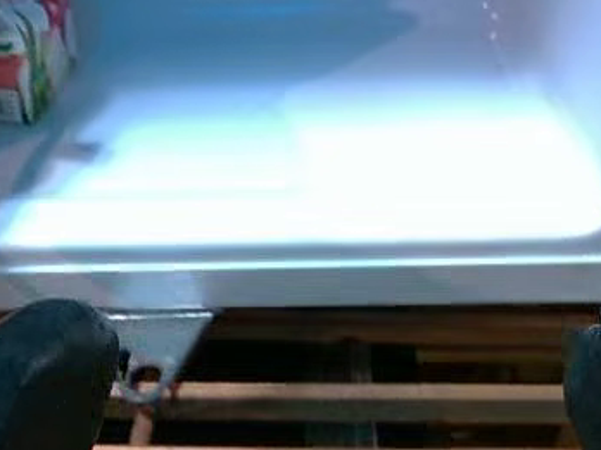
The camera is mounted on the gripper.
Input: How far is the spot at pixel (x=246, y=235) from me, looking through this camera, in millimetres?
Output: 247 mm.
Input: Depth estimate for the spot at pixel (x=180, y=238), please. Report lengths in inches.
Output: 9.7 in.
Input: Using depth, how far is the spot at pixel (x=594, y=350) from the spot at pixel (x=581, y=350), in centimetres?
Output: 0.4 cm.
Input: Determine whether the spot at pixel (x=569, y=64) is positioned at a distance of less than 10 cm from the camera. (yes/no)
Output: No.
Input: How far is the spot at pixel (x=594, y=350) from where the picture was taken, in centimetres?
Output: 9.2 cm.
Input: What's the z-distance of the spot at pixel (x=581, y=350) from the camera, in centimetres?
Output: 9.6 cm.
